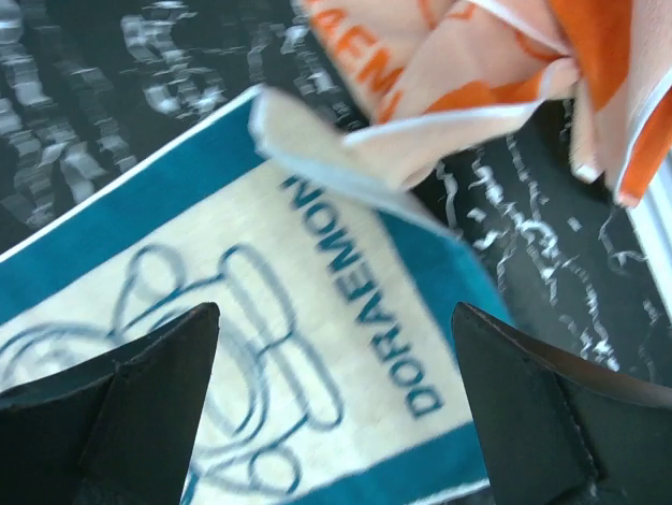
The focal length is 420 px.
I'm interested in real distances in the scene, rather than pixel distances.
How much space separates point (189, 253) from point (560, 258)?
0.29 m

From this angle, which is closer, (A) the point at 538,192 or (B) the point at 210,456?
(A) the point at 538,192

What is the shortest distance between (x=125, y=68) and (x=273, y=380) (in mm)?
276

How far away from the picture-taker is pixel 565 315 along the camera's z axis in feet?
1.02

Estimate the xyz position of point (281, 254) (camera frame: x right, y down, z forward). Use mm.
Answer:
(-43, 1, 332)

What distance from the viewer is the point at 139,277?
0.35 m

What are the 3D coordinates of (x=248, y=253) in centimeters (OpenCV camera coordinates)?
(-7.0, 0.0, 33.6)

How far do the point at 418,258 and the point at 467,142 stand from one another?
0.11 meters

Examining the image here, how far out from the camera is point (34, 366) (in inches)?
14.84

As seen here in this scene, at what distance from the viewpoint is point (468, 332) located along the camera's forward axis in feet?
0.43

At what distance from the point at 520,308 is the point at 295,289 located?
0.565ft

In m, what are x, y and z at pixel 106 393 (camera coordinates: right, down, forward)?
(-0.043, 0.026, 0.078)

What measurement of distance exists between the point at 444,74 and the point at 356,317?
0.18m

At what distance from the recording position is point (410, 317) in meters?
0.32

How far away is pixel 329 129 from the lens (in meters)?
0.30

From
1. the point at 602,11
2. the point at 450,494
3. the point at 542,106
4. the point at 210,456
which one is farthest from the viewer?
the point at 210,456

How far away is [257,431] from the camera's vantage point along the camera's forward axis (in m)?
0.35

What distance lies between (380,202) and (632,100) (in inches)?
6.08

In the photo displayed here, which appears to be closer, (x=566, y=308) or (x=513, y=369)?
(x=513, y=369)

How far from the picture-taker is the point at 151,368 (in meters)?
0.10

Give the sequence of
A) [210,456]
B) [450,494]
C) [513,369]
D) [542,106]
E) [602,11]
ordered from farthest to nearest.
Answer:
1. [210,456]
2. [450,494]
3. [542,106]
4. [602,11]
5. [513,369]

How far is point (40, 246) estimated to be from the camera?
1.183ft

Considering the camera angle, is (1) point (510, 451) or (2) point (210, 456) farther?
(2) point (210, 456)
